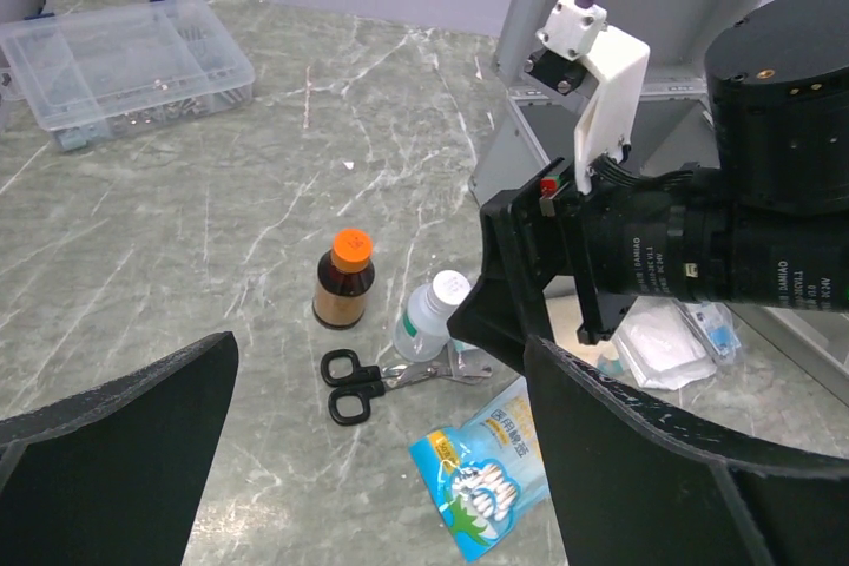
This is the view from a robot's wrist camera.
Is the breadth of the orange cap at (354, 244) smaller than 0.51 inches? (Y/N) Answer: N
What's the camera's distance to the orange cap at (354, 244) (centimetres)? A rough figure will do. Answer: Roughly 37 centimetres
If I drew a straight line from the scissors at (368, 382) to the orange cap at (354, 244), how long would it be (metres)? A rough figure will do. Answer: Roughly 0.12 metres
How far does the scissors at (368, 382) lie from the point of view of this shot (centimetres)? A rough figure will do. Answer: Roughly 42 centimetres
